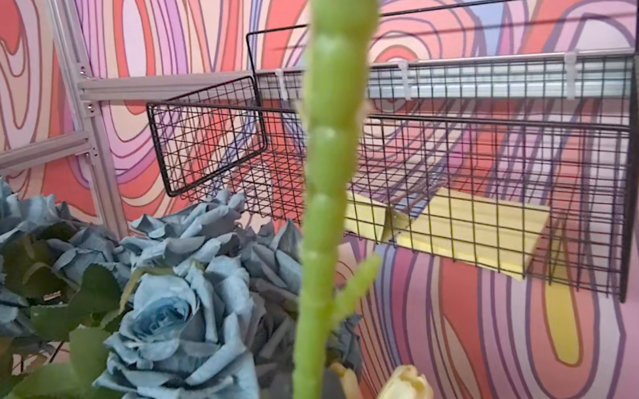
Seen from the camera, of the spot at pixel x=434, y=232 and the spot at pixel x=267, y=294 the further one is the spot at pixel x=434, y=232.
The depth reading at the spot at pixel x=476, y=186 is 0.461 m.
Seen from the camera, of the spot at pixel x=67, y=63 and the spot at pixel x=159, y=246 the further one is the spot at pixel x=67, y=63.
